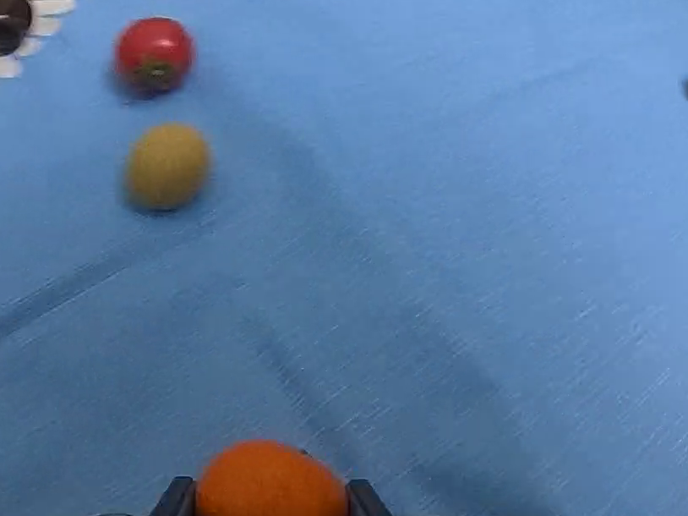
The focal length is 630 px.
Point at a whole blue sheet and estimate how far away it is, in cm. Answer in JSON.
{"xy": [418, 216], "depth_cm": 20.2}
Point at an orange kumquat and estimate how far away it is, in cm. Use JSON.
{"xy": [272, 508], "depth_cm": 12.4}
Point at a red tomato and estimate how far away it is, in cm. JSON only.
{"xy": [154, 54], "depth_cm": 21.1}
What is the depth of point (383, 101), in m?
0.226
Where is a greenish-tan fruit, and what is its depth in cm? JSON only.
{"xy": [166, 166], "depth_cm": 19.1}
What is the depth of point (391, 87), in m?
0.230
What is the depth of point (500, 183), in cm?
21.1
